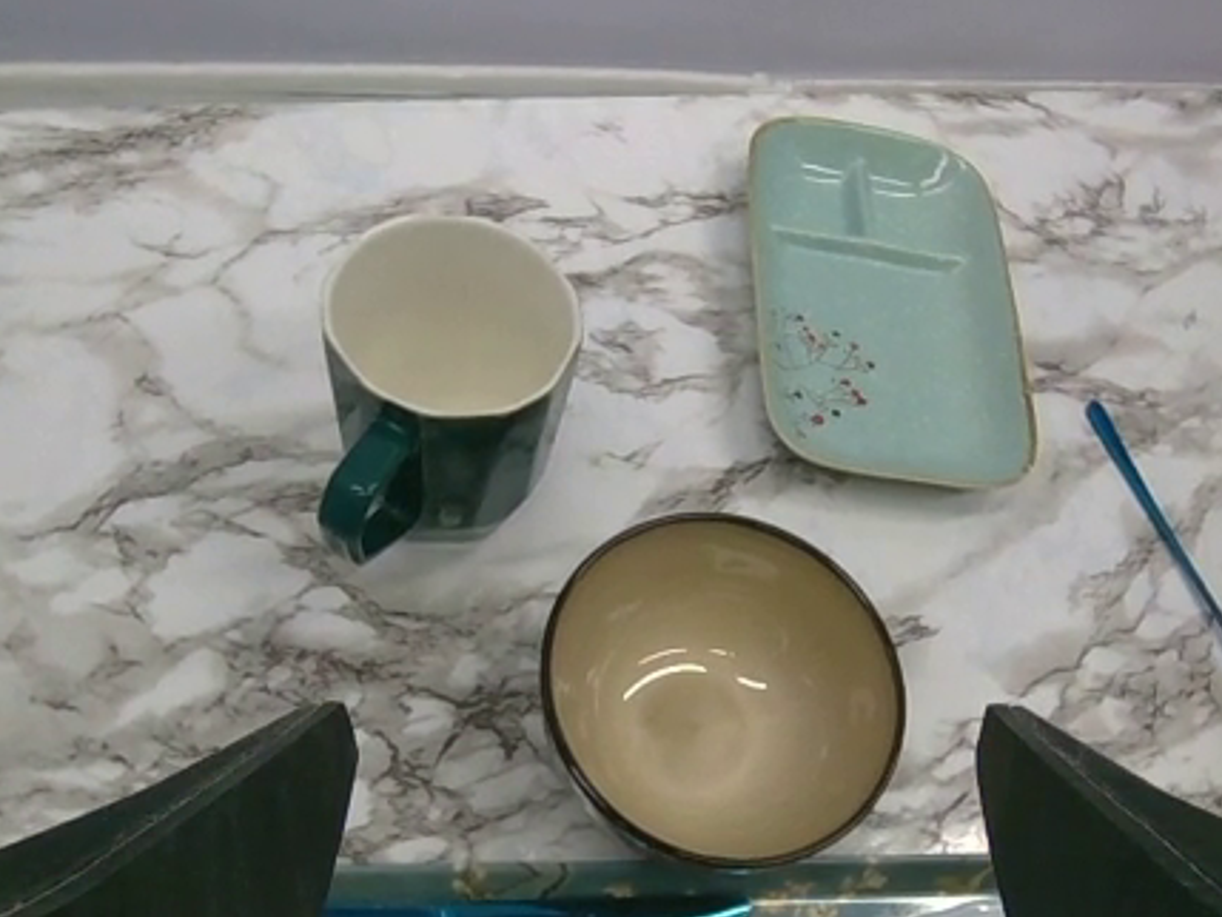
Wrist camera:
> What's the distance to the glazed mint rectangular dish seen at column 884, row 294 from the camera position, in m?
It's roughly 0.56 m from the lens.
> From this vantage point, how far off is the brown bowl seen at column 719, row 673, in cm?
Roughly 44 cm.
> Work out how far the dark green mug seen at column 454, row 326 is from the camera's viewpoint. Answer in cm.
That's 38 cm.
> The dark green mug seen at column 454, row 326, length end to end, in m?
Around 0.12 m long.
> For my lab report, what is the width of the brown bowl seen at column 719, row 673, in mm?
The brown bowl seen at column 719, row 673: about 128 mm.
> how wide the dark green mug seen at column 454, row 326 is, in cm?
My estimate is 7 cm.
